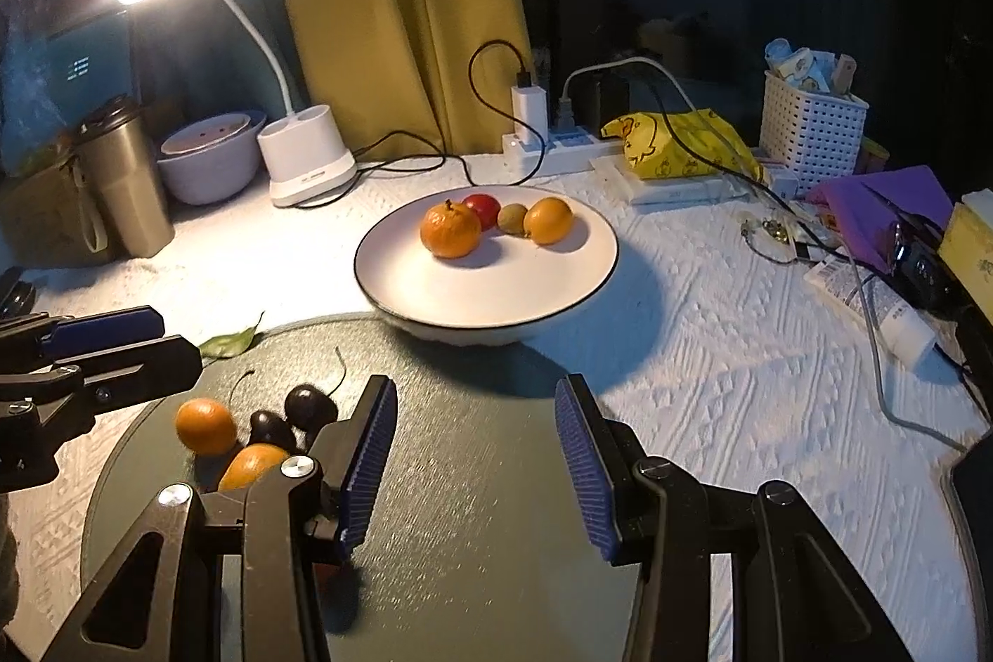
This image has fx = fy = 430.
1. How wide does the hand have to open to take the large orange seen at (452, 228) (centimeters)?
Just about 4.3 centimeters.
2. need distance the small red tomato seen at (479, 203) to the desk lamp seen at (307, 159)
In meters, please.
I'd say 0.236 meters.
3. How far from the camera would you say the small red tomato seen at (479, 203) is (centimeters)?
Somewhere near 33.8 centimeters.
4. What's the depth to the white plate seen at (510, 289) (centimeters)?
The depth is 28.8 centimeters.
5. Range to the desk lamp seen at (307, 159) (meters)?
Maybe 0.453 meters.
